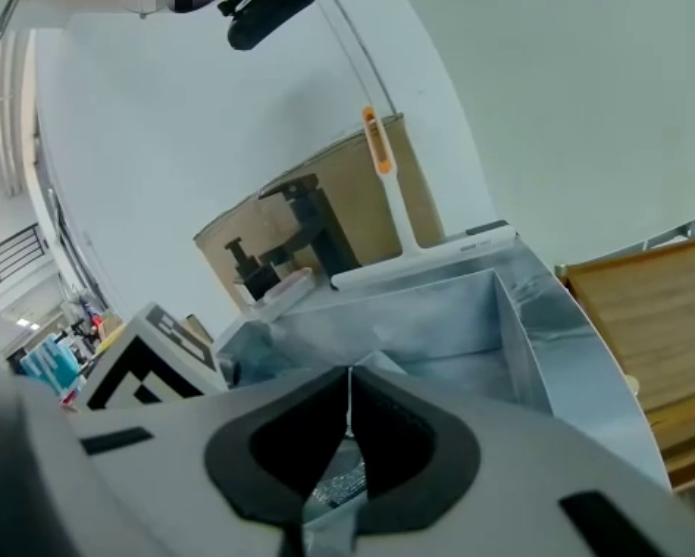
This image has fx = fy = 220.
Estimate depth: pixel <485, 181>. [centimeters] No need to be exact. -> 29 cm
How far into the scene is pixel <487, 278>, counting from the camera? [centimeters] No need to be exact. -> 21 cm
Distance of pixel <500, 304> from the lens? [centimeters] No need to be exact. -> 21 cm
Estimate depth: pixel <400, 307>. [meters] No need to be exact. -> 0.27 m
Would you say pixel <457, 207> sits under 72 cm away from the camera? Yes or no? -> yes
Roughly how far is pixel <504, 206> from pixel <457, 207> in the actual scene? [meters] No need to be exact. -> 0.13 m
